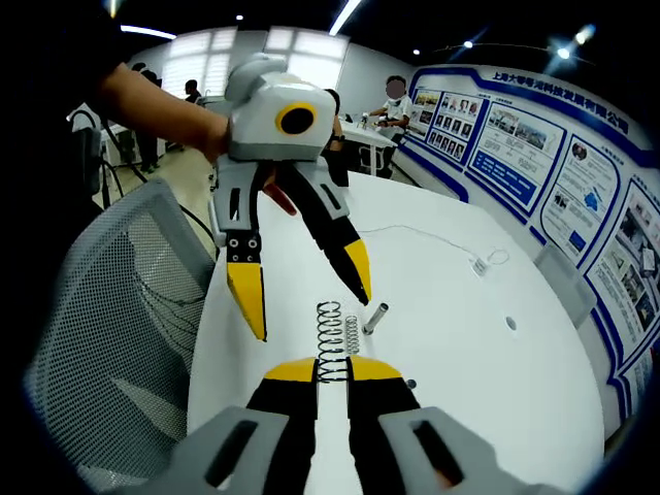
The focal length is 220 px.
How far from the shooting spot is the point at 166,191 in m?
0.215

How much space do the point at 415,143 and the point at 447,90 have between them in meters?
1.286

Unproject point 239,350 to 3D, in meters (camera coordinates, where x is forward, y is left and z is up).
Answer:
(0.220, 0.110, -0.111)

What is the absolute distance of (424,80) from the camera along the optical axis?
2.919 meters

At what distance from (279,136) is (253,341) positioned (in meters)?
0.220

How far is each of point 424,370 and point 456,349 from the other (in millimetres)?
82

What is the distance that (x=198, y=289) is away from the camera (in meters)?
0.290

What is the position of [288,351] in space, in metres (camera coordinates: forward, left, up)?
(0.237, 0.054, -0.114)

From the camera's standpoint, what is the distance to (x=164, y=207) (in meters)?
0.216

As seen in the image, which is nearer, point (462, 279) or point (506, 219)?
point (462, 279)

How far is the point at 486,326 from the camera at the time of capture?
33.9 cm

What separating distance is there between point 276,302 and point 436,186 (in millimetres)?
3415

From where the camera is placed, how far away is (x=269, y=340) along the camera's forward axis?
24.1cm

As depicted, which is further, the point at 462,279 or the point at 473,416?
the point at 462,279

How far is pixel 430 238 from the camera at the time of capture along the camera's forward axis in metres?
0.540

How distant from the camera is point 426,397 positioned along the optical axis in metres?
0.220

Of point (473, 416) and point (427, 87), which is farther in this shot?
point (427, 87)
